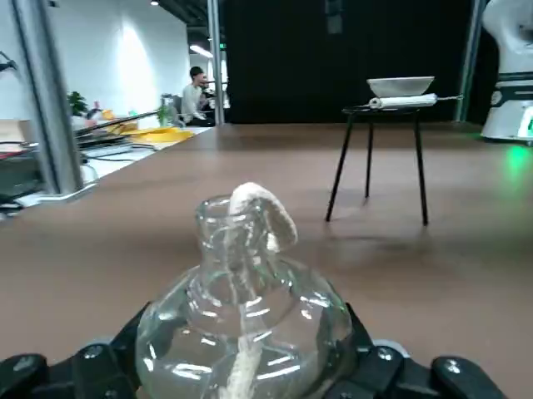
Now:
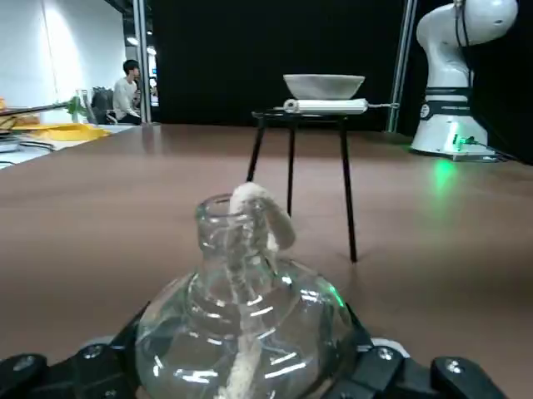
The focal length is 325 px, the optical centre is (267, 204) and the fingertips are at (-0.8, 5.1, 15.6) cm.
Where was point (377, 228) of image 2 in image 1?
[447, 211]
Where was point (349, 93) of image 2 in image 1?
[421, 90]
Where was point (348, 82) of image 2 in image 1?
[421, 82]
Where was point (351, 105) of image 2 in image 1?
[423, 99]
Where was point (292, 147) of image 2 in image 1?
[371, 139]
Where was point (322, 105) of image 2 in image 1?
[400, 100]
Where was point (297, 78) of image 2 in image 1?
[379, 81]
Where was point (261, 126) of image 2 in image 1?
[350, 122]
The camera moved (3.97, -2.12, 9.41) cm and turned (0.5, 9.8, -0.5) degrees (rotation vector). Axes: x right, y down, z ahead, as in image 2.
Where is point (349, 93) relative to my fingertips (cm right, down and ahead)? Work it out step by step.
In image 1: (421, 90)
Lens distortion: small, but the parallax is too slight for a reliable depth
Depth ≈ 25.6 cm
Right of the camera = (x - centre x) · depth / focal length = (349 - 267) · 25.6 / 325 = 6.5 cm
Down from the camera = (y - centre y) · depth / focal length = (93 - 204) · 25.6 / 325 = -8.7 cm
From the fingertips = (right, down, depth) - fingertips = (6.5, -8.7, 25.6) - (-0.8, 5.1, 15.6) = (7.3, -13.8, 10.0) cm
If I closed now, would that point be between the fingertips? no
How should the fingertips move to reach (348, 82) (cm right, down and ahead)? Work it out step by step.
In image 1: (421, 82)
Lens distortion: small, but the parallax is too slight for a reliable depth
Depth ≈ 24.8 cm
Right of the camera = (x - centre x) · depth / focal length = (348 - 267) · 24.8 / 325 = 6.2 cm
Down from the camera = (y - centre y) · depth / focal length = (82 - 204) · 24.8 / 325 = -9.3 cm
From the fingertips = (right, down, depth) - fingertips = (6.2, -9.3, 24.8) - (-0.8, 5.1, 15.6) = (7.0, -14.4, 9.2) cm
If I closed now, would that point be between the fingertips? no
